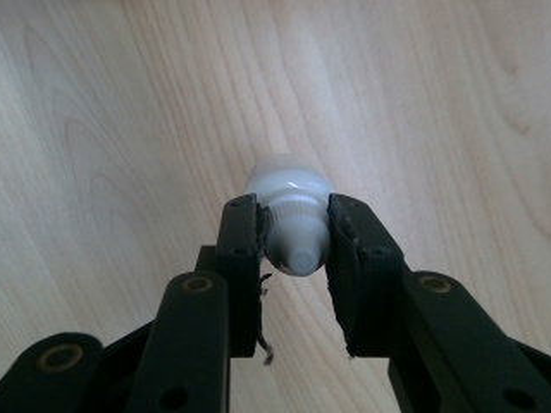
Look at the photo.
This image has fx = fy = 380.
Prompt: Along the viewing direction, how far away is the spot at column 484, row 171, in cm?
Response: 20.8 cm

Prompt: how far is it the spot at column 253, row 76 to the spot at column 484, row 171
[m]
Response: 0.135 m

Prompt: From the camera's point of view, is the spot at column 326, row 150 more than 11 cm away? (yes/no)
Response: Yes

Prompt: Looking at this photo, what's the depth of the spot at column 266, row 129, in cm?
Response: 19.2 cm

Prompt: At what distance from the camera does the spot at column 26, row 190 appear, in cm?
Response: 18.8 cm

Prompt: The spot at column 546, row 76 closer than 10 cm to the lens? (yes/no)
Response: No

